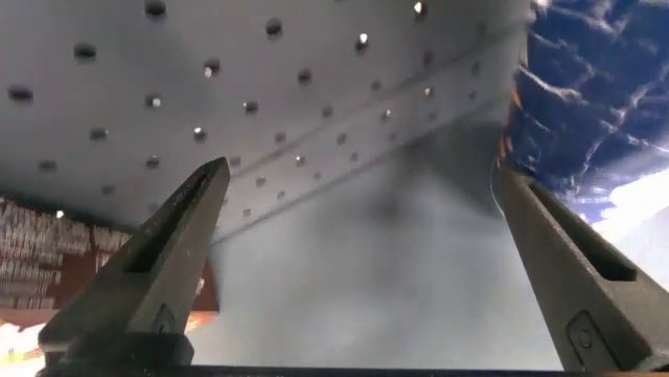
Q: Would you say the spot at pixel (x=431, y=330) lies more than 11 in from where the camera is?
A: no
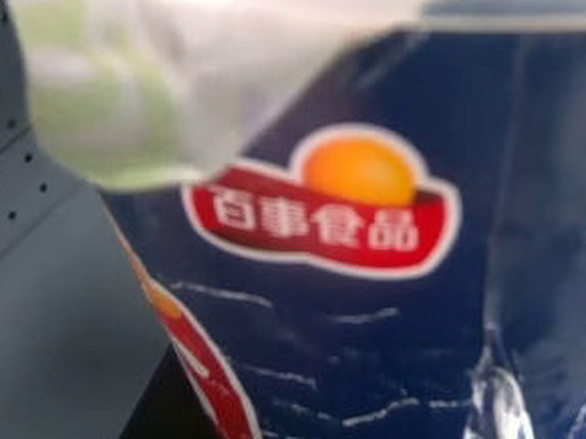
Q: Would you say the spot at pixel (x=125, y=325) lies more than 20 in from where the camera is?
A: no
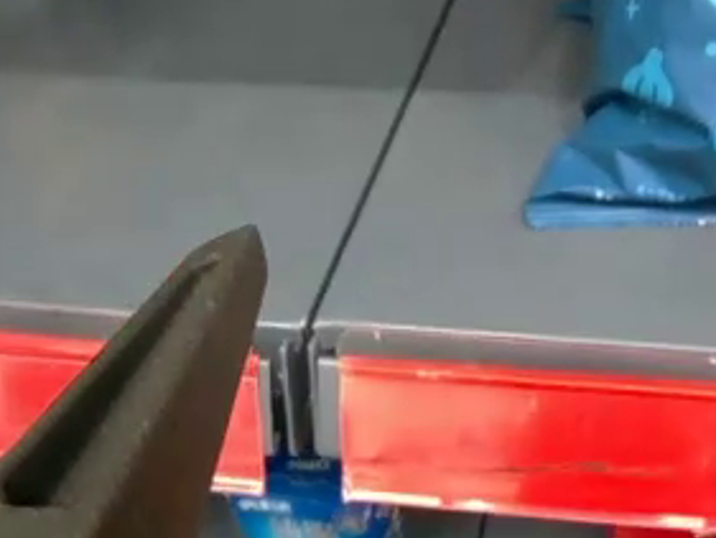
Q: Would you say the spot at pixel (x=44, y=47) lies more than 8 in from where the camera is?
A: yes
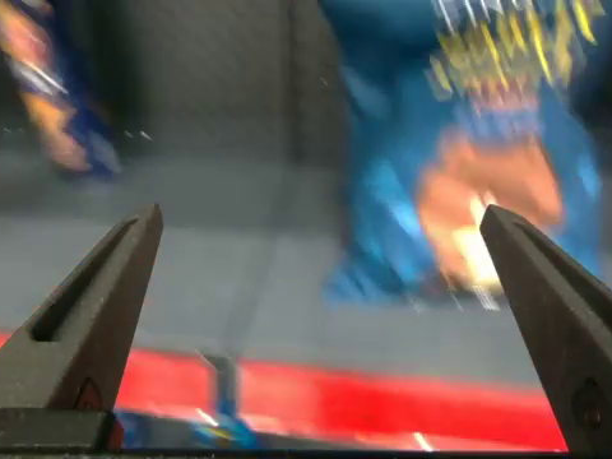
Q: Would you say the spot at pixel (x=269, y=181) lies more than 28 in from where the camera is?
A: no
